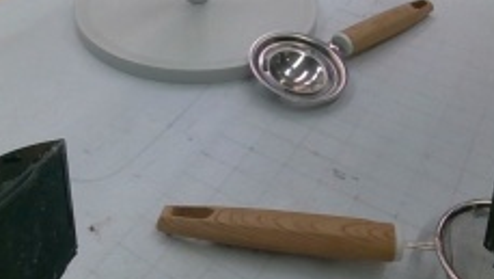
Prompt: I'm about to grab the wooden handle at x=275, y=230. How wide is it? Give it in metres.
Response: 0.021 metres

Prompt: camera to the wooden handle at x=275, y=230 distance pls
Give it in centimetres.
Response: 23.1 centimetres

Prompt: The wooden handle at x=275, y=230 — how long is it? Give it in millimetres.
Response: 119 millimetres

